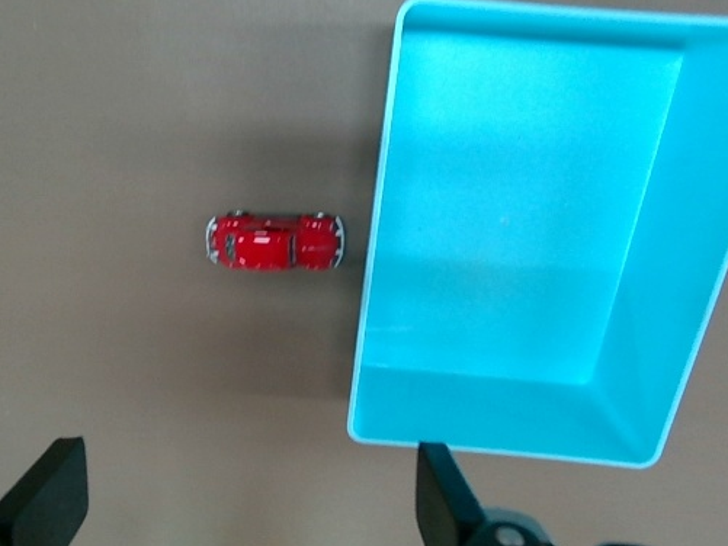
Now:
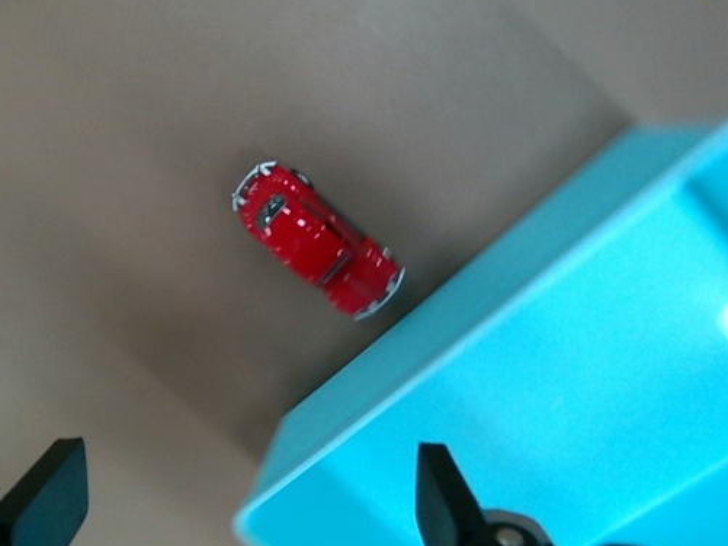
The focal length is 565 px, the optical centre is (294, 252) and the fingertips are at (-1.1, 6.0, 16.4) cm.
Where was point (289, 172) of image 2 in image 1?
[227, 215]
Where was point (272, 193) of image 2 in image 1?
[225, 236]
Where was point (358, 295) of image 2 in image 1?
[323, 253]
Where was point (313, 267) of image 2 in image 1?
[281, 259]
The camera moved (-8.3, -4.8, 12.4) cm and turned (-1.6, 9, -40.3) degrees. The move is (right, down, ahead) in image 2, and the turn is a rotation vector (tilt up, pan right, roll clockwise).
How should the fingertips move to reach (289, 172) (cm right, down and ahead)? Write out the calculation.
Match in image 1: (227, 215)
Lens distortion: small
Without the rotation = (227, 215) rotated by (1.6, -9, 40.3) degrees = (189, 133)
Disparity in x = 189 - 289 = -100 px
Pixels from centre = 189 - 294 = -105 px
Depth = (focal length * move right - pixels from centre * move ahead) / disparity = (565 * (-8.3) - (-105) * 12.4) / (-100) = (-4689.5 - (-1302)) / (-100) = -3387.5 / (-100) = 33.9 cm
Right of the camera = (x - centre x) * depth / focal length = (289 - 294) * 33.9 / 565 = -0.3 cm
Down from the camera = (y - centre y) * depth / focal length = (172 - 252) * 33.9 / 565 = -4.8 cm
Offset = (right, down, depth) - fingertips = (-0.3, -4.8, 33.9) - (-1.1, 6.0, 16.4) = (0.8, -10.8, 17.5) cm
Would the fingertips close on that exact spot? no
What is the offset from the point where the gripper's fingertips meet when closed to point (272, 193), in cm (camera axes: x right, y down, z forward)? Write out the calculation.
Match in image 1: (225, 236)
Lens distortion: small
Without the rotation = (225, 236) rotated by (1.6, -9, 40.3) degrees = (173, 148)
Disparity in x = 173 - 272 = -99 px
Pixels from centre = 173 - 294 = -121 px
Depth = (focal length * move right - pixels from centre * move ahead) / disparity = (565 * (-8.3) - (-121) * 12.4) / (-99) = (-4689.5 - (-1500.4)) / (-99) = -3189.1 / (-99) = 32.2 cm
Right of the camera = (x - centre x) * depth / focal length = (272 - 294) * 32.2 / 565 = -1.3 cm
Down from the camera = (y - centre y) * depth / focal length = (193 - 252) * 32.2 / 565 = -3.4 cm
Offset = (right, down, depth) - fingertips = (-1.3, -3.4, 32.2) - (-1.1, 6.0, 16.4) = (-0.2, -9.4, 15.8) cm
Would the fingertips close on that exact spot? no
